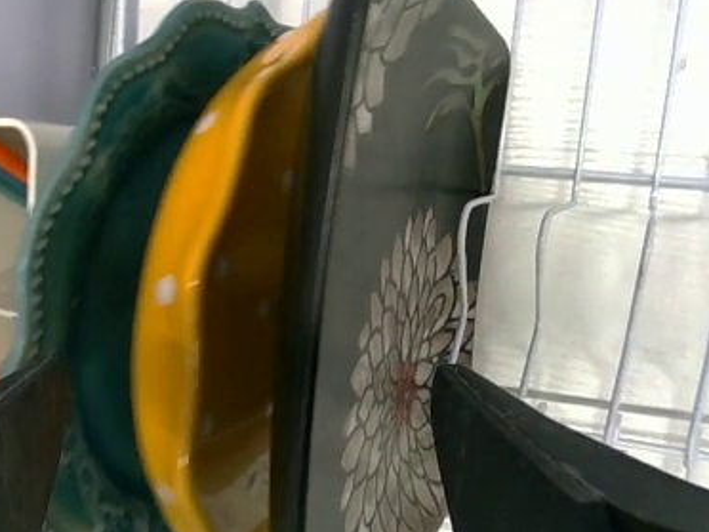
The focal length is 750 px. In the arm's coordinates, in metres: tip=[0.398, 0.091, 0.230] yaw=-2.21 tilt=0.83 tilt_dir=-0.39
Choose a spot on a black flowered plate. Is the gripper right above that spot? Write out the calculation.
Black flowered plate: at (408, 338)
Going straight down, the gripper lands at: (386, 288)
Gap right in the image ≈ 0.026 m
Gap up in the image ≈ 0.000 m
Image right, in the arm's axes = (cos(yaw), sin(yaw)) = (cos(-2.21), sin(-2.21)) = (-0.597, -0.803)
Image up, in the arm's axes = (-sin(yaw), cos(yaw)) = (0.803, -0.597)
Move = gap right × image right + gap up × image up = 0.026 × (-0.597, -0.803) + 0.000 × (0.803, -0.597) = (-0.016, -0.021) m
Goal = tip + move = (0.398, 0.091) + (-0.016, -0.021) = (0.382, 0.070) m
Distance to move = √((-0.016)² + (-0.021)²) = 0.026 m
Lined up (within 0.02 m)? 0.026 ≥ 0.02, so no
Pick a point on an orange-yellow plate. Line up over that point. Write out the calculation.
Orange-yellow plate: at (208, 357)
Going straight down, the gripper lands at: (386, 288)
Gap right in the image ≈ -0.017 m
Gap up in the image ≈ -0.001 m
Image right, in the arm's axes = (cos(yaw), sin(yaw)) = (cos(-2.21), sin(-2.21)) = (-0.597, -0.803)
Image up, in the arm's axes = (-sin(yaw), cos(yaw)) = (0.803, -0.597)
Move = gap right × image right + gap up × image up = -0.017 × (-0.597, -0.803) + (-0.001) × (0.803, -0.597) = (0.009, 0.014) m
Goal = tip + move = (0.398, 0.091) + (0.009, 0.014) = (0.407, 0.105) m
Distance to move = √(0.009² + 0.014²) = 0.017 m
Lined up already (within 0.02 m)? 0.017 < 0.02, so yes
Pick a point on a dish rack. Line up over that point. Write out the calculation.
Dish rack: at (666, 203)
Going straight down, the gripper lands at: (386, 288)
Gap right in the image ≈ 0.120 m
Gap up in the image ≈ 0.040 m
Image right, in the arm's axes = (cos(yaw), sin(yaw)) = (cos(-2.21), sin(-2.21)) = (-0.597, -0.803)
Image up, in the arm's axes = (-sin(yaw), cos(yaw)) = (0.803, -0.597)
Move = gap right × image right + gap up × image up = 0.120 × (-0.597, -0.803) + 0.040 × (0.803, -0.597) = (-0.040, -0.120) m
Goal = tip + move = (0.398, 0.091) + (-0.040, -0.120) = (0.358, -0.029) m
Distance to move = √((-0.040)² + (-0.120)²) = 0.126 m
Lined up already (within 0.02 m)? 0.126 ≥ 0.02, so no
